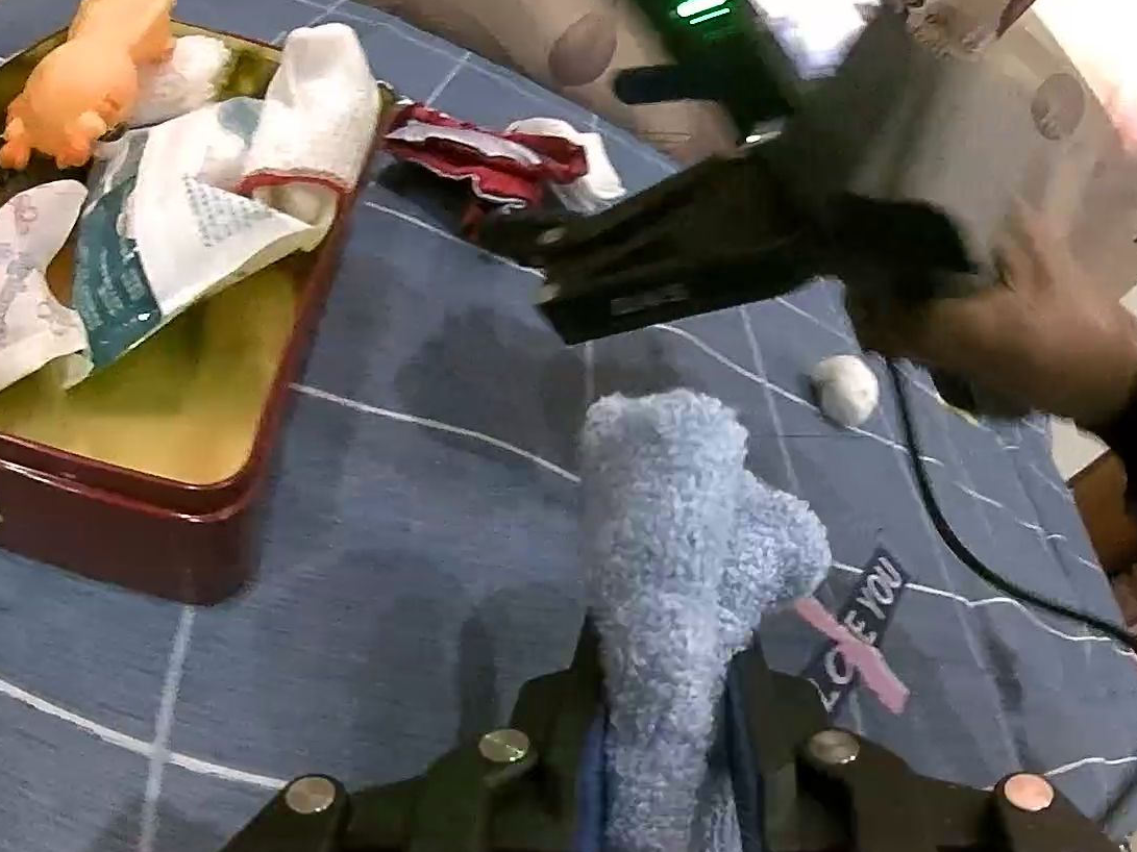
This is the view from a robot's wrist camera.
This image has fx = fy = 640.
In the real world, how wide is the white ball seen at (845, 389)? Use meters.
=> 0.042 m
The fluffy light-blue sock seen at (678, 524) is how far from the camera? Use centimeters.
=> 9.7 cm
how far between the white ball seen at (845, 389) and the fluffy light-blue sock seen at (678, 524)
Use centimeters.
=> 31.6 cm
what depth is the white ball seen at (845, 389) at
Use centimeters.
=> 38.9 cm
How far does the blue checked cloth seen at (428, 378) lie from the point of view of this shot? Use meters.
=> 0.224 m
